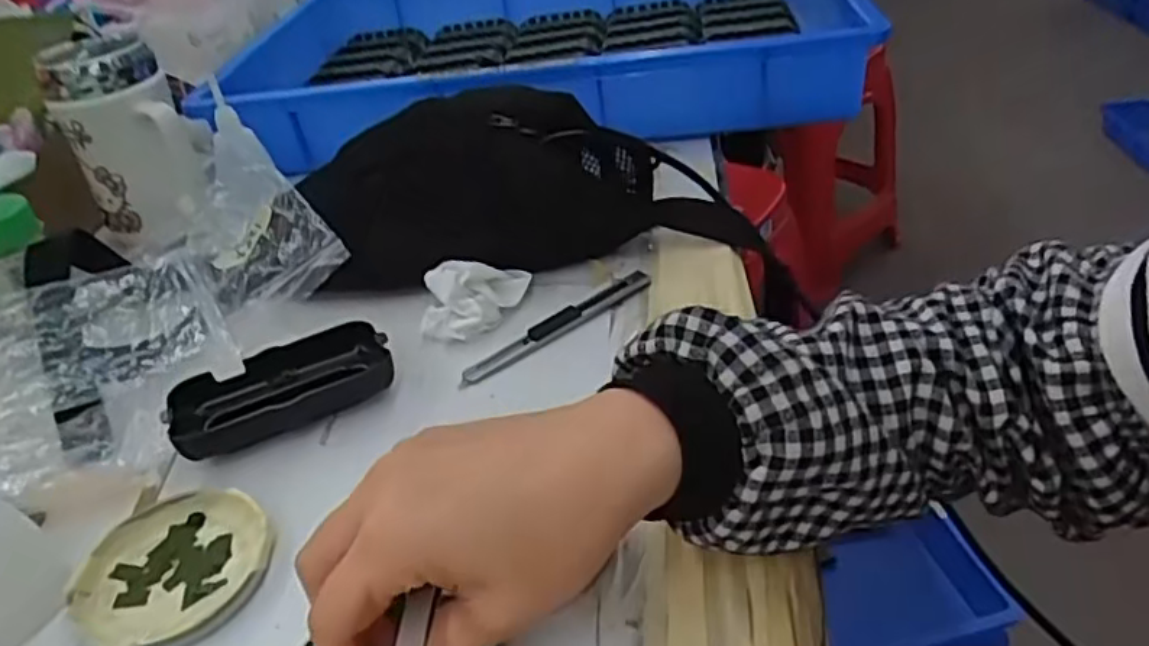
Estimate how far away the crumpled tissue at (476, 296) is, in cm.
47.2
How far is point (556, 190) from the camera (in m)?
0.46
